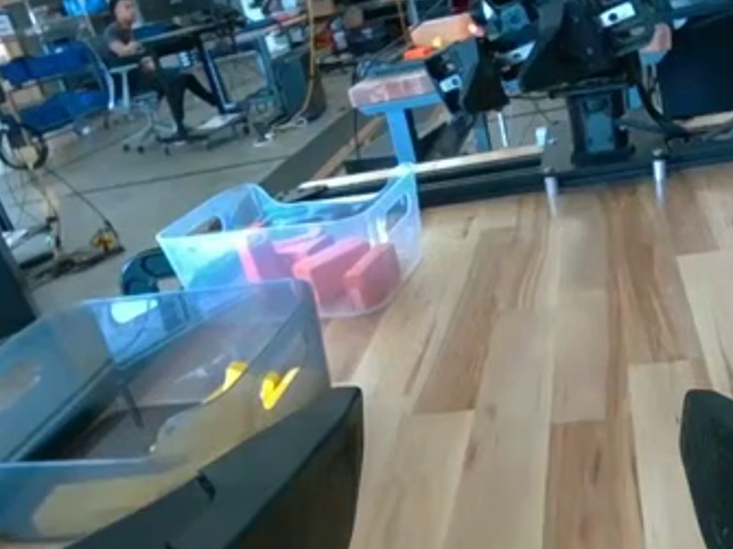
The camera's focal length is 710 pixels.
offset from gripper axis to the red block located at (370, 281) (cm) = 8.9 left, 11.7 down
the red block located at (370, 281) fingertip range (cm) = 44.8
